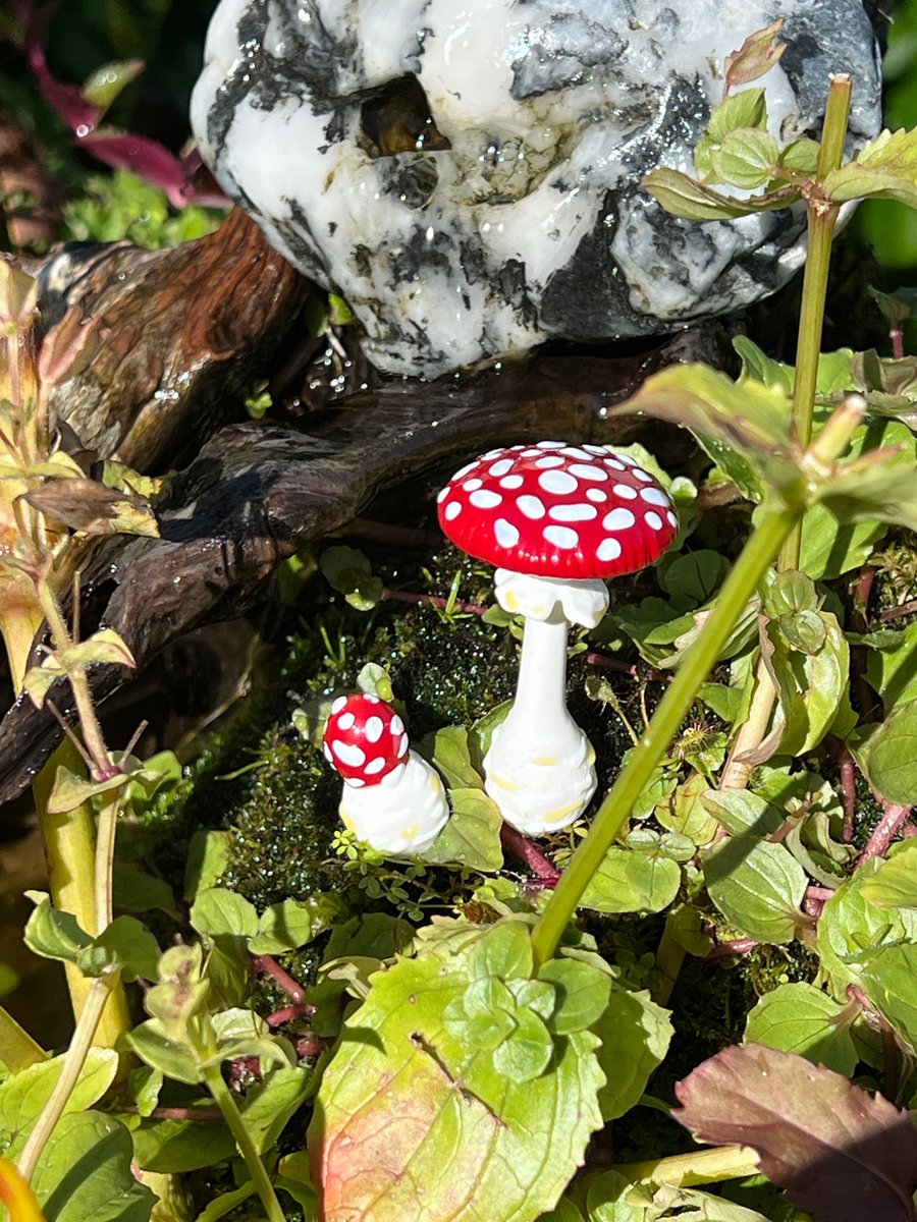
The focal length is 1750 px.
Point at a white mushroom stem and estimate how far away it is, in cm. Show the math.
Position in the image: (538, 710)
Endpoints: (536, 835), (550, 578)
Apparent size = √((550 - 536)² + (835 - 578)²) = 257 px
True size ≈ 3.5 cm
Depth = focal length × true size / apparent size = 1750 × 3.5 / 257 = 23.8 cm
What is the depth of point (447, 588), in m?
0.284
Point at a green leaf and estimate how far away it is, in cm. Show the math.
Position in the image: (707, 198)
Endpoints: (641, 185), (795, 202)
Apparent size = √((795 - 641)² + (202 - 185)²) = 155 px
True size ≈ 1.8 cm
Depth = focal length × true size / apparent size = 1750 × 1.8 / 155 = 20.3 cm
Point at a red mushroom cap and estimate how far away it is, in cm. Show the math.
Position in the image: (557, 512)
Endpoints: (440, 502), (678, 519)
Apparent size = √((678 - 440)² + (519 - 502)²) = 239 px
True size ≈ 3.0 cm
Depth = focal length × true size / apparent size = 1750 × 3.0 / 239 = 22.0 cm
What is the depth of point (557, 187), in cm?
26.2
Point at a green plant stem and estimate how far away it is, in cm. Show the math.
Position in the image: (817, 281)
Endpoints: (788, 567), (839, 75)
Apparent size = √((839 - 788)² + (567 - 75)²) = 495 px
True size ≈ 5.8 cm
Depth = focal length × true size / apparent size = 1750 × 5.8 / 495 = 20.5 cm
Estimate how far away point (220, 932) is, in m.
0.235
